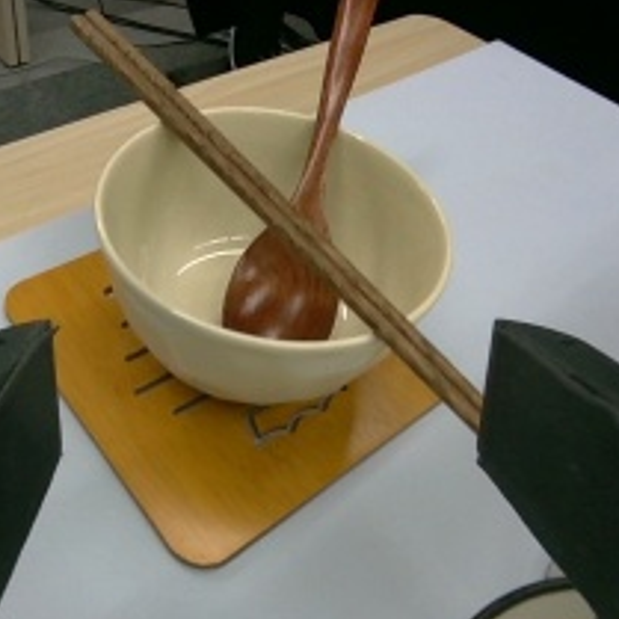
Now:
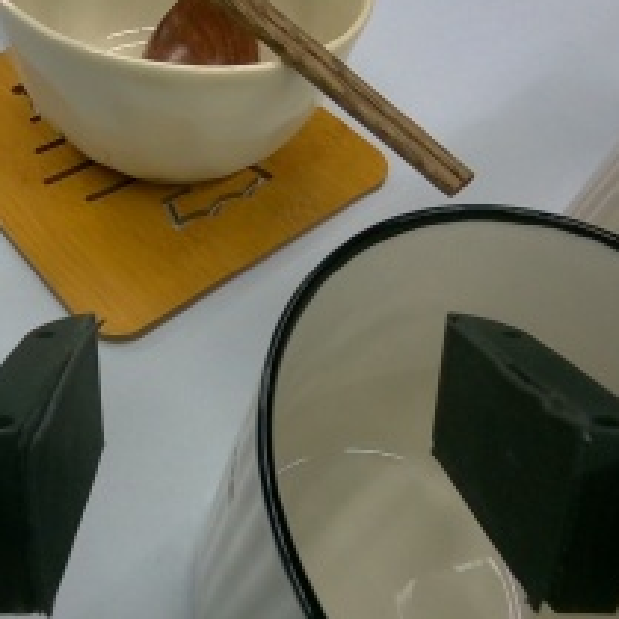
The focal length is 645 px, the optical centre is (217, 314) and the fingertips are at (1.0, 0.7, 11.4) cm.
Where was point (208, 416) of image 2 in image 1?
out of view
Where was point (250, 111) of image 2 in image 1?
[326, 359]
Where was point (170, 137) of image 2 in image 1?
[260, 384]
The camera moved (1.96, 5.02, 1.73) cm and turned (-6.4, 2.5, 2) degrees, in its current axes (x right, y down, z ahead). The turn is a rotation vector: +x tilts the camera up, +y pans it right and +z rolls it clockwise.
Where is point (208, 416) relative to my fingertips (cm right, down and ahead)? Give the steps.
Match in image 1: out of view, so can't triangulate
Estimated depth ~ 18.6 cm
Right of the camera = (x - centre x) * depth / focal length = (208 - 217) * 18.6 / 645 = -0.3 cm
Down from the camera = (y - centre y) * depth / focal length = (416 - 314) * 18.6 / 645 = 2.9 cm
From the fingertips = (right, down, depth) - fingertips = (-0.3, 2.9, 18.6) - (1.0, 0.7, 11.4) = (-1.3, 2.2, 7.2) cm
Between the fingers? no
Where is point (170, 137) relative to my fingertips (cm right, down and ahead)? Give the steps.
Match in image 1: (260, 384)
Lens distortion: small
Corrected for the turn = (260, 384) rotated by (6.4, -2.5, -2) degrees = (233, 311)
Shift in y = 311 - 137 = 174 px
Pixels from centre = 311 - 314 = -3 px
Depth = (focal length * move down - pixels from centre * move ahead) / shift = (645 * 5.02 - (-3) * 1.73) / 174 = (3237.9 - (-5.19)) / 174 = 3243.09 / 174 = 18.6 cm
Right of the camera = (x - centre x) * depth / focal length = (170 - 217) * 18.6 / 645 = -1.4 cm
Down from the camera = (y - centre y) * depth / focal length = (137 - 314) * 18.6 / 645 = -5.1 cm
From the fingertips = (right, down, depth) - fingertips = (-1.4, -5.1, 18.6) - (1.0, 0.7, 11.4) = (-2.4, -5.8, 7.2) cm
Between the fingers? no
